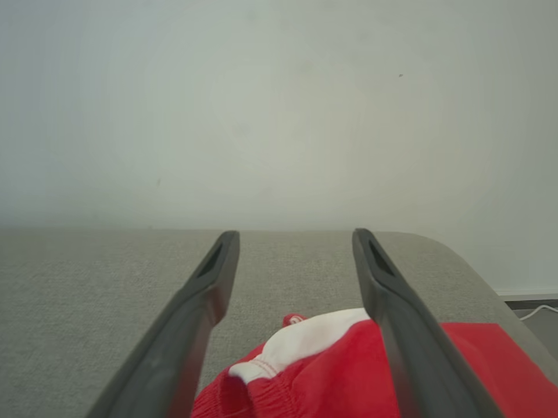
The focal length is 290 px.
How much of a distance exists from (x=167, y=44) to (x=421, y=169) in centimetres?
36.6

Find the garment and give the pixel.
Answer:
(329, 377)

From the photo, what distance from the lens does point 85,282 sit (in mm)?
254

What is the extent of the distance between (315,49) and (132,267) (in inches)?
12.01

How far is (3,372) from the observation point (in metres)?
0.18

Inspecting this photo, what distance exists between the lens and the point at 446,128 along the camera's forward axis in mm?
357

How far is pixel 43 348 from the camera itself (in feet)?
0.65

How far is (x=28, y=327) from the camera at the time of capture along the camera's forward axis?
0.695 feet

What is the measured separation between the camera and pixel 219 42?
34.4 cm

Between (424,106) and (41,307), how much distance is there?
0.43 m

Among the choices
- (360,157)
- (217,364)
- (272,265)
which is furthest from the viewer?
(360,157)

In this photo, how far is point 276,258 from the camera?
0.29 metres

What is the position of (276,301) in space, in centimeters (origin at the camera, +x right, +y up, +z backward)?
(-0.1, -8.0, -24.7)

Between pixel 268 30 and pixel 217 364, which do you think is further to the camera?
pixel 268 30

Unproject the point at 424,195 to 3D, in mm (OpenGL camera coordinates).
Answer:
(218, 21, -413)

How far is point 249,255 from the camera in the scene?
29.3 centimetres

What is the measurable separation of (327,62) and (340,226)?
0.784 feet
